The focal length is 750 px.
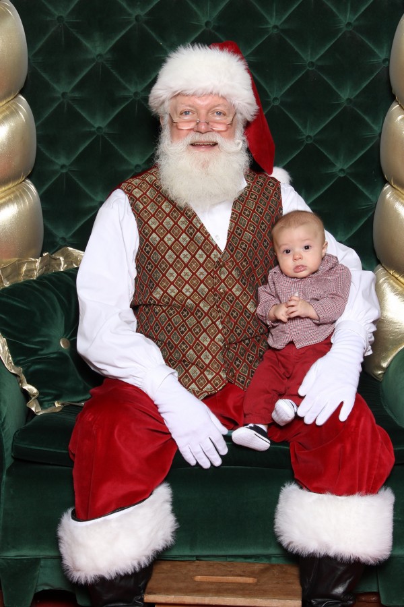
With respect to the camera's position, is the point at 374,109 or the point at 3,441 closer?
the point at 3,441

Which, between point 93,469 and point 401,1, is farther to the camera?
point 401,1

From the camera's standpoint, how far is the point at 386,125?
9.07 ft

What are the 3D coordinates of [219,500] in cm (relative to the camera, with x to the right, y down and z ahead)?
(5, 55, 210)

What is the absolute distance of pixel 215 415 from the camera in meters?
2.28

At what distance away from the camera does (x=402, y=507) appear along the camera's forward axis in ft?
6.77

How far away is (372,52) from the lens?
9.31ft

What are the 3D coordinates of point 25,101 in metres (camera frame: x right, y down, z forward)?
(-0.66, -0.76, 2.81)

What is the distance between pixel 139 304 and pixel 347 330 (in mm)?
662

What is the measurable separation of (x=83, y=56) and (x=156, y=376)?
1.41 meters

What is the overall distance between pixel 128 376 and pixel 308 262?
2.07 feet

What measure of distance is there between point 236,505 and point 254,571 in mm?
181

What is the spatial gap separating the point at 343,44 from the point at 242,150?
702mm

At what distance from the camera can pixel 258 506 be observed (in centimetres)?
209

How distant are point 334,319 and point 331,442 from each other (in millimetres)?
442

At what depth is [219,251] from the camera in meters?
2.37

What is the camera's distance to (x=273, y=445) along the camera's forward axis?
2.13 m

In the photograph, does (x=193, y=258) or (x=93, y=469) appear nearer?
(x=93, y=469)

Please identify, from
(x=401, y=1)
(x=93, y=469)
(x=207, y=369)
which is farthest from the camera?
(x=401, y=1)

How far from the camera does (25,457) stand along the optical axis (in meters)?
2.14

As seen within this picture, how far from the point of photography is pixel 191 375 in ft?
7.57

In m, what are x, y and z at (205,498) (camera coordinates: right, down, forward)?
(0.01, 0.54, 2.10)

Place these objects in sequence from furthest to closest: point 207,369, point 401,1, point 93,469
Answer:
point 401,1
point 207,369
point 93,469
